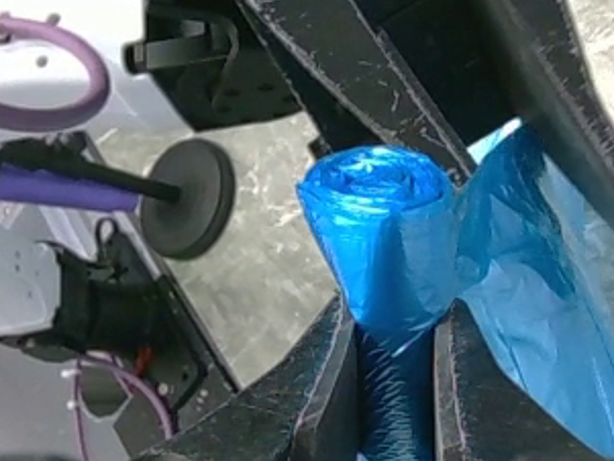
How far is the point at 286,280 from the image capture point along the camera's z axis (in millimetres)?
675

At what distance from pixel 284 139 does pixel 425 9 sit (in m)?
0.510

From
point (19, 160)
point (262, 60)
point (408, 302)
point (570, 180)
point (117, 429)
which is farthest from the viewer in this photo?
point (117, 429)

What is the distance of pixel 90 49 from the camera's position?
32.9 cm

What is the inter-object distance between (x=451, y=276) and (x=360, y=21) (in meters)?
0.075

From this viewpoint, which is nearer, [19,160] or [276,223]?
[19,160]

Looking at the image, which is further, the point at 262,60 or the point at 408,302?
the point at 262,60

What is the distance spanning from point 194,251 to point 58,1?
0.423m

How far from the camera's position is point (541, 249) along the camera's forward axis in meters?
0.202

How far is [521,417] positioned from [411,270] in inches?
1.57

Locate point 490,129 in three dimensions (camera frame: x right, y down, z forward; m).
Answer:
(0.054, -0.030, 0.230)

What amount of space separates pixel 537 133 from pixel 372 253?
10.9 centimetres

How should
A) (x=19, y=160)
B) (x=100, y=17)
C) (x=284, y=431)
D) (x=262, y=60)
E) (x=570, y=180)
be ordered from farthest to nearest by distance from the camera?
(x=19, y=160), (x=100, y=17), (x=262, y=60), (x=570, y=180), (x=284, y=431)

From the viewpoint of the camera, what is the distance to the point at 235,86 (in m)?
0.323

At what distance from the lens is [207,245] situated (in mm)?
745

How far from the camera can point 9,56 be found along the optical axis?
339 mm

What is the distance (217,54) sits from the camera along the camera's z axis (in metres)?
0.312

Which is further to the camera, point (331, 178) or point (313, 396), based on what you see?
point (331, 178)

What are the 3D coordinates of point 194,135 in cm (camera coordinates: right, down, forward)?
(-10.5, -9.1, 79.4)

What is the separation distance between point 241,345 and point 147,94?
1.285 feet

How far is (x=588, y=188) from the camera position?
7.50 inches

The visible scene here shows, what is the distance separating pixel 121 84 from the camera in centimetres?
33.0

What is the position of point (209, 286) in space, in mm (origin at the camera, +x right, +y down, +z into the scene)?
(-85, 50, 736)
